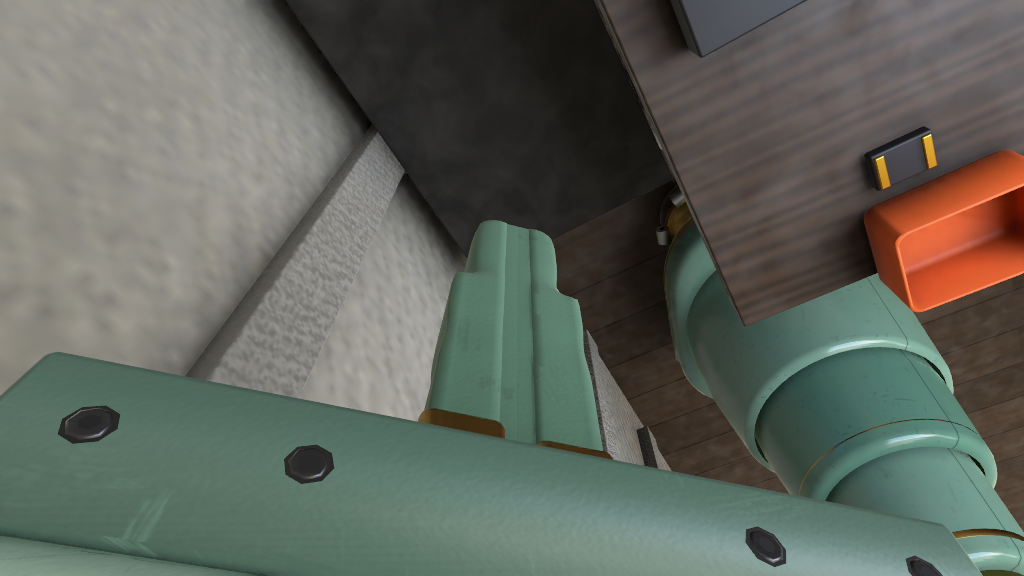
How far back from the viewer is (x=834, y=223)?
18.26 inches

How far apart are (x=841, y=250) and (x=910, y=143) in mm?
96

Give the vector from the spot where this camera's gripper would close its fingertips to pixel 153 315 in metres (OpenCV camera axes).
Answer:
(-0.204, 0.024, 0.173)

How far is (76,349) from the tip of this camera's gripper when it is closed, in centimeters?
24.9

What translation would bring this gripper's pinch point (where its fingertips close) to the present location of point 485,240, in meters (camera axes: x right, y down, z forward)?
(-0.005, -0.003, -0.017)

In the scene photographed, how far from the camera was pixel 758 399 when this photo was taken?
87.4 centimetres

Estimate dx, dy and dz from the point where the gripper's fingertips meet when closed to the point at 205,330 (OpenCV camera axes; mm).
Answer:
(-189, 35, 202)

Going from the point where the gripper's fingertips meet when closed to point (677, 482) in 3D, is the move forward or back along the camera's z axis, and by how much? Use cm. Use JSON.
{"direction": "back", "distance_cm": 8.4}

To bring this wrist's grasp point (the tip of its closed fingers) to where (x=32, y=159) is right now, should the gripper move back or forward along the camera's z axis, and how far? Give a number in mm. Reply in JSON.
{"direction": "forward", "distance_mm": 148}

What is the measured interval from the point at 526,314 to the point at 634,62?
33.9 cm

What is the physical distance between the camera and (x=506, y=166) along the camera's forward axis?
69.1cm

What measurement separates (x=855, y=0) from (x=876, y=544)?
422 millimetres

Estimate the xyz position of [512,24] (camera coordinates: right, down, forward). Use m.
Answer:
(0.001, -0.280, 0.607)

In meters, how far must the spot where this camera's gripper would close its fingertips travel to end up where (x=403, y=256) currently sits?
0.522

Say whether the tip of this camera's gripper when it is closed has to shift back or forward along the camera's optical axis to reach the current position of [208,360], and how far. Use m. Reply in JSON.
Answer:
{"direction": "forward", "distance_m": 0.174}

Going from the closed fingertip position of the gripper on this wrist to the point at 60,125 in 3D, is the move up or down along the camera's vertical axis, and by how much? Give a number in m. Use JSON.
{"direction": "up", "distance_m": 0.084}

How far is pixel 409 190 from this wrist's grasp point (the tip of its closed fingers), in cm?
63.9

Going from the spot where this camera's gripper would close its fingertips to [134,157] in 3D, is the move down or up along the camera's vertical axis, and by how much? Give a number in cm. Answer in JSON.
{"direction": "up", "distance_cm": 7.5}

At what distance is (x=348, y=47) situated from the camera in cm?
62.0

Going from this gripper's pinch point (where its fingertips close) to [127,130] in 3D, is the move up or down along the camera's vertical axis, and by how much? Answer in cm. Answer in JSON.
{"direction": "up", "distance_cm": 9.3}
